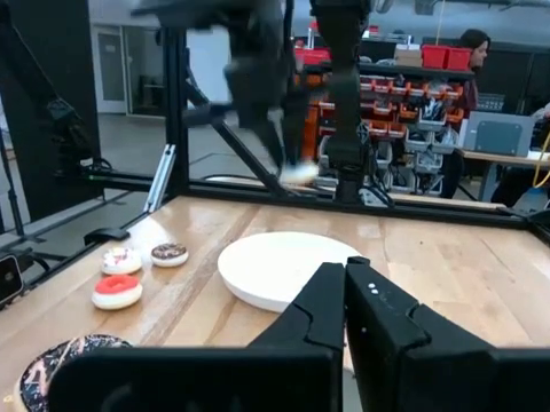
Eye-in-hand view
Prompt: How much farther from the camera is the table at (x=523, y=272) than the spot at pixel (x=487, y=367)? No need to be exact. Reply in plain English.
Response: Around 0.5 m, I think.

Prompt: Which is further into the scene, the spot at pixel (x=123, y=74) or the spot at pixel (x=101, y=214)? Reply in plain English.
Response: The farther one is the spot at pixel (x=123, y=74).

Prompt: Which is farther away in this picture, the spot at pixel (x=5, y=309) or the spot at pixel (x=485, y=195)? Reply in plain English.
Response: I'd go with the spot at pixel (x=485, y=195).

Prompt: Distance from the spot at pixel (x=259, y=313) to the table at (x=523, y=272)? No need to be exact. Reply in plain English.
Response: Straight line: 0.4 m.

